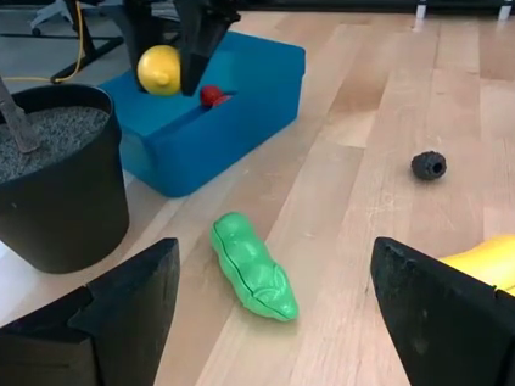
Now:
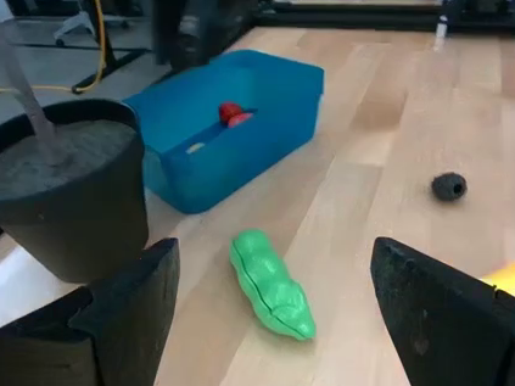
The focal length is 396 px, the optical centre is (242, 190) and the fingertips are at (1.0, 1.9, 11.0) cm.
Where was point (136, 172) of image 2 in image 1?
[114, 157]
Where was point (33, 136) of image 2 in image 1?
[4, 125]
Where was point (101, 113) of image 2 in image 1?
[74, 99]
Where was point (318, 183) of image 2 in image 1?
[299, 165]
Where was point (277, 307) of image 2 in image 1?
[258, 289]
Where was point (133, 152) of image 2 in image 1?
[108, 137]
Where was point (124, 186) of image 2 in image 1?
[101, 172]
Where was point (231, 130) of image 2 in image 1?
[213, 113]
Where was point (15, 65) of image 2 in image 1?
out of view
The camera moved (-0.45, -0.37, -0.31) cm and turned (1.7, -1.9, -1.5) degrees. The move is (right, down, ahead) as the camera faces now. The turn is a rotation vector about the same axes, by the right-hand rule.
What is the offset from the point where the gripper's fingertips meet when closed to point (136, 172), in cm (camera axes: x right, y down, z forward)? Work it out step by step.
In image 1: (114, 157)
Lens distortion: small
Corrected for the turn = (114, 157) rotated by (-1.7, 1.9, 1.5) degrees = (129, 166)
Disparity in x = 129 − 136 = -7 px, too small to triangulate
Depth ≈ 26.6 cm
Right of the camera = (x − centre x) × depth / focal length = (136 − 242) × 26.6 / 396 = -7.1 cm
Down from the camera = (y − centre y) × depth / focal length = (172 − 190) × 26.6 / 396 = -1.2 cm
Offset = (right, down, depth) − fingertips = (-7.1, -1.2, 26.6) − (1.0, 1.9, 11.0) = (-8.1, -3.1, 15.6) cm
Between the fingers? no
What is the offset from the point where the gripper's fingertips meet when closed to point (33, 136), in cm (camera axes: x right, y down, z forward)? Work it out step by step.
In image 1: (4, 125)
Lens distortion: small
Corrected for the turn = (4, 125) rotated by (-1.7, 1.9, 1.5) degrees = (24, 132)
Disparity in x = 24 − 33 = -9 px, too small to triangulate
Depth ≈ 29.3 cm
Right of the camera = (x − centre x) × depth / focal length = (33 − 242) × 29.3 / 396 = -15.5 cm
Down from the camera = (y − centre y) × depth / focal length = (136 − 190) × 29.3 / 396 = -4.0 cm
Offset = (right, down, depth) − fingertips = (-15.5, -4.0, 29.3) − (1.0, 1.9, 11.0) = (-16.5, -5.9, 18.3) cm
Between the fingers? no
